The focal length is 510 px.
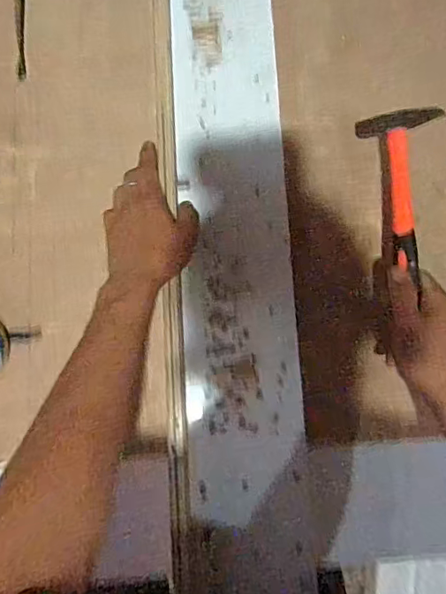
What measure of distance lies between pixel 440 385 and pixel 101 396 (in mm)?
307

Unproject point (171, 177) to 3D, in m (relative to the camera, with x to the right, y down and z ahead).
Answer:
(-0.056, -0.132, 0.538)

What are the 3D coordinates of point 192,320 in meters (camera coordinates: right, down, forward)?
(-0.033, 0.021, 0.561)

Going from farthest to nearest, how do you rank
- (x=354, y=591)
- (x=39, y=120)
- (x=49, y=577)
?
(x=354, y=591)
(x=39, y=120)
(x=49, y=577)

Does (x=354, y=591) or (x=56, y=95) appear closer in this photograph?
(x=56, y=95)

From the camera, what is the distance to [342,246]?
1.932ft

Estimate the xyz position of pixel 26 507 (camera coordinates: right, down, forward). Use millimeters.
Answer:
(-121, 125, 338)

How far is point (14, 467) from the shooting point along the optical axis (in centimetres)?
34.7

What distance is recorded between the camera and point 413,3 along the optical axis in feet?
2.00

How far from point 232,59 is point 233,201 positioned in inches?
6.69

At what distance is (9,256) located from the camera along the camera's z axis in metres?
0.56

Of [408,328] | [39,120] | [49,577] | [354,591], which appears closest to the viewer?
[49,577]

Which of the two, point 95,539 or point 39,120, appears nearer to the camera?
point 95,539

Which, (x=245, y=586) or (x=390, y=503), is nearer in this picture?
(x=245, y=586)

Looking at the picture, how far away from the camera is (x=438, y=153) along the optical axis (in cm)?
59.7

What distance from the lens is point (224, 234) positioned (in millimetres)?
564

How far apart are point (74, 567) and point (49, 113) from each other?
1.493 ft

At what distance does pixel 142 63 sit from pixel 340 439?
1.563 feet

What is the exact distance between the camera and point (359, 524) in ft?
4.44

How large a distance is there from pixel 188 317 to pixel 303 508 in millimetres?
228

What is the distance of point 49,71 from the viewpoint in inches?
22.26

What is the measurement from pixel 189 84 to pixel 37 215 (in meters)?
0.23

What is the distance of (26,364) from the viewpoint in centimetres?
56.2
